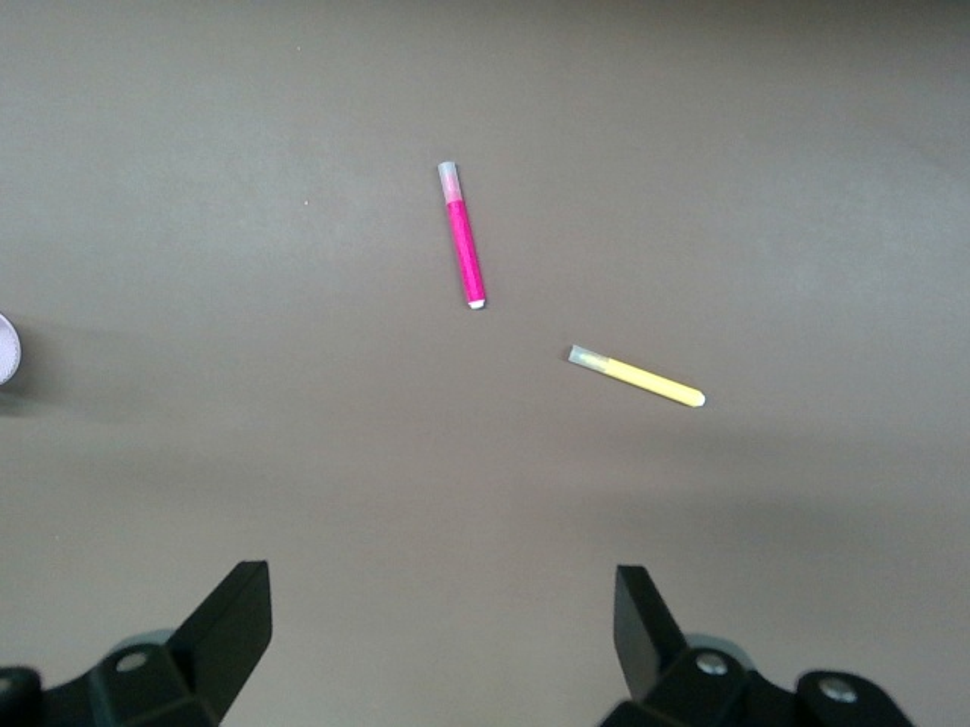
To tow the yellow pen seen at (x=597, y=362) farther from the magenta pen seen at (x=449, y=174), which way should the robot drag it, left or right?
right

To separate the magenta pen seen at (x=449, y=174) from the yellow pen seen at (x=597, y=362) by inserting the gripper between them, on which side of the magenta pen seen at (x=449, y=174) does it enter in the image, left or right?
right

